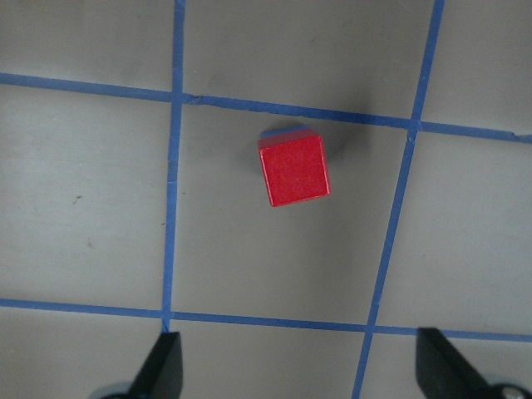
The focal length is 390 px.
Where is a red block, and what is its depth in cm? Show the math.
Pixel: (293, 154)
Edge pixels: (262, 171), (325, 158)
Apparent size = √((325 − 262)² + (171 − 158)²) = 64 px
Real size ≈ 5.0 cm
Depth = focal length × real size / apparent size = 390 × 5.0 / 64 = 30.5 cm
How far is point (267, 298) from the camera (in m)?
0.439
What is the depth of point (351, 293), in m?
0.443
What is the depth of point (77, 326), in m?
0.437
